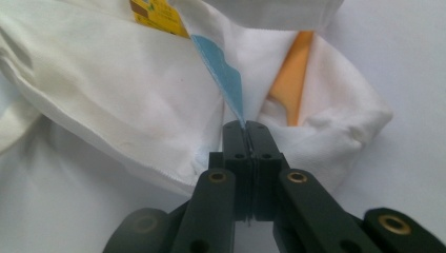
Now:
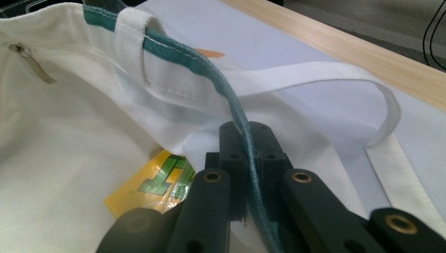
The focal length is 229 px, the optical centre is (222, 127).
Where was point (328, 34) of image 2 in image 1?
out of view
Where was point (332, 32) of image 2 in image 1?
out of view
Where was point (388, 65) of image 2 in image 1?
out of view
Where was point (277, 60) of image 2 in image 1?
out of view
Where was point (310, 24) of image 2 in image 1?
out of view
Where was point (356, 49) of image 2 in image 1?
out of view
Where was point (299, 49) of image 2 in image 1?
out of view
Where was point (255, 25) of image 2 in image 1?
out of view
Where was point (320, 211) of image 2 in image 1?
on the gripper
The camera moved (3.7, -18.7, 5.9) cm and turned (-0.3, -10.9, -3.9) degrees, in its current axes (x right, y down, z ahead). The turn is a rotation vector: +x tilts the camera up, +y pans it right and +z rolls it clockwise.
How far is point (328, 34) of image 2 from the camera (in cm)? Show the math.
Same point in image 1: out of view, so can't triangulate
Depth by eye ≈ 32.0 cm
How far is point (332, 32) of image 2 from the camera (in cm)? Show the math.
Same point in image 1: out of view, so can't triangulate
Depth by eye ≈ 32.1 cm
